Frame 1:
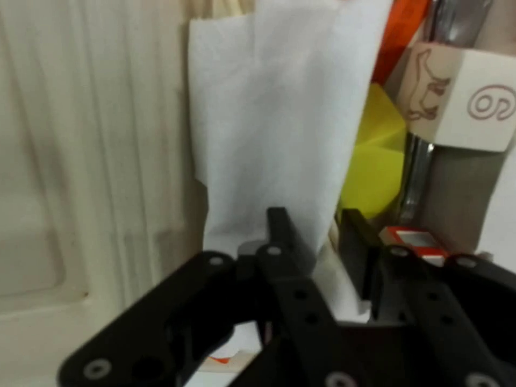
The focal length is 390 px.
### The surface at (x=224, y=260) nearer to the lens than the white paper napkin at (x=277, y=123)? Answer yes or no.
yes

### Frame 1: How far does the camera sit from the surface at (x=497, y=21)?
~13.6 cm

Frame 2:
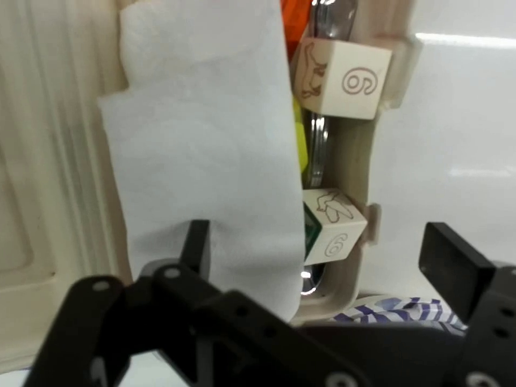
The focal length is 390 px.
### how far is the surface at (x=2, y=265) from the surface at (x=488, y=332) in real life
~23.6 cm

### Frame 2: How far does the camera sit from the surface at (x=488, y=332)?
~8.7 cm

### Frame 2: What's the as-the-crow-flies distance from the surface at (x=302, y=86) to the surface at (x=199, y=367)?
~11.9 cm

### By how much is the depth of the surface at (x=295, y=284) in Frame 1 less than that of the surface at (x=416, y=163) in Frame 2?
14.0 cm

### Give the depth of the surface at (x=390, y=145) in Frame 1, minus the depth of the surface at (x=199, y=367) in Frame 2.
4.1 cm

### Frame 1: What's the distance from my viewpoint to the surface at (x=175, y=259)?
~19.3 cm

